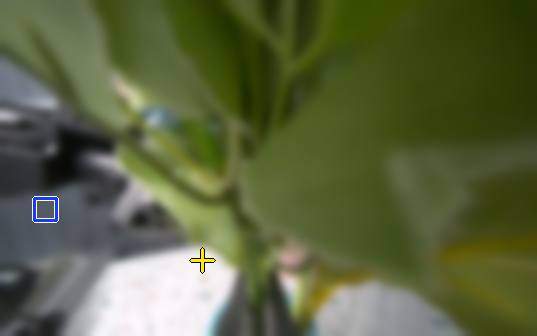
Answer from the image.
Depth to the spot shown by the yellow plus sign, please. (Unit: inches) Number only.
19.5
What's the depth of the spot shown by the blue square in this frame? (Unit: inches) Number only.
20.2
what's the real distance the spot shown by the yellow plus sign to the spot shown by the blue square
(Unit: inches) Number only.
17.8
